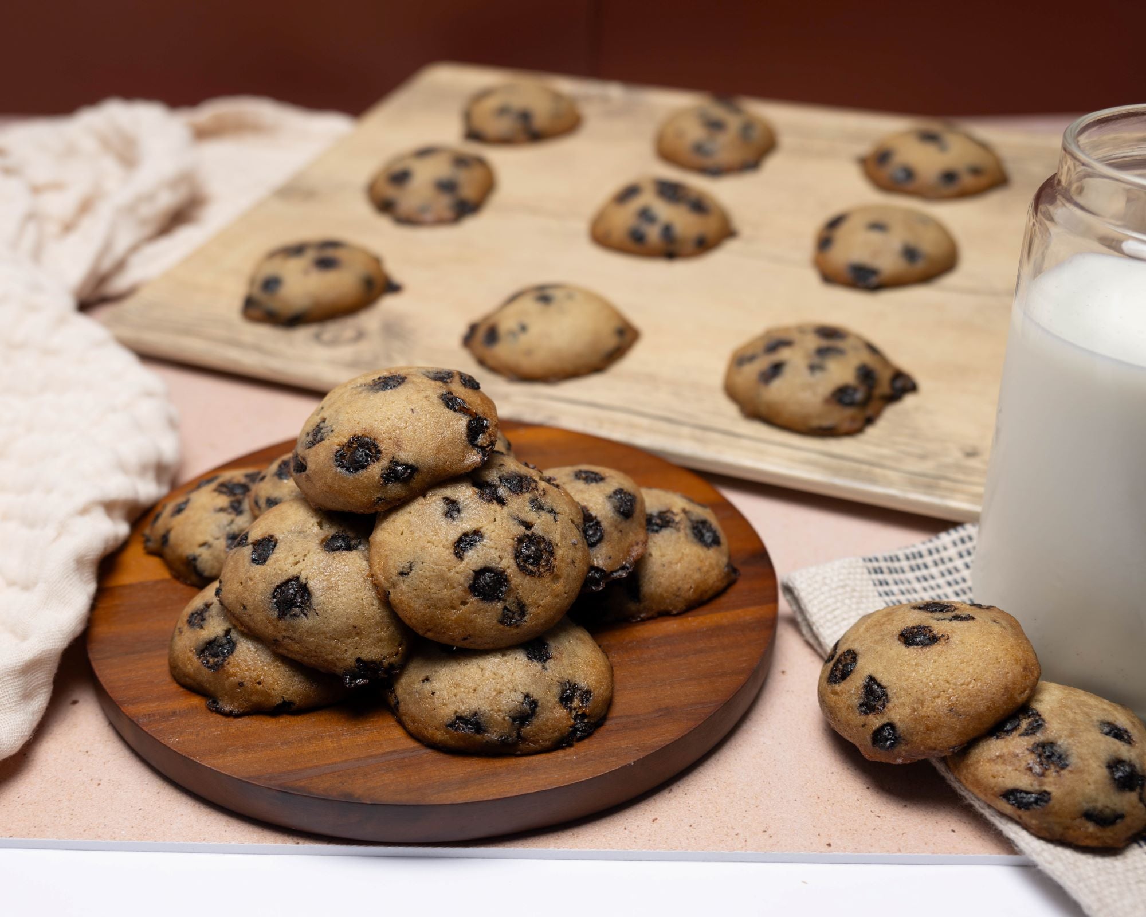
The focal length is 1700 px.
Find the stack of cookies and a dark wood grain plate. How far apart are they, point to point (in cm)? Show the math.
Stack of cookies: pixel (424, 568), depth ≈ 45.1 cm
Dark wood grain plate: pixel (419, 778), depth ≈ 46.0 cm
Gap in the image plane ≈ 5.7 cm
Depth gap = 46.0 - 45.1 = 0.9 cm
Distance = √(gap in the image plane² + depth gap²) = √(5.7² + 0.9²) = 5.8 cm
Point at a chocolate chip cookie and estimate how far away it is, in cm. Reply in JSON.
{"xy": [926, 677], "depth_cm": 45.4}
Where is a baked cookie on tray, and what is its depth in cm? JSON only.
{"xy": [504, 694], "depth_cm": 46.1}
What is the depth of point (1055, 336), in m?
0.452
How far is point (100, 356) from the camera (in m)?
0.625
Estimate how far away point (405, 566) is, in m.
0.453
